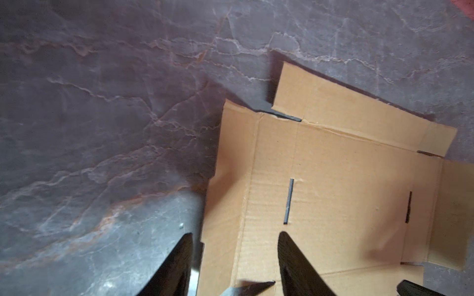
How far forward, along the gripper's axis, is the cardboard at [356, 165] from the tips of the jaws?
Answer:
92 mm.
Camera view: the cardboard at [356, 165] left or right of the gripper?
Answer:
right
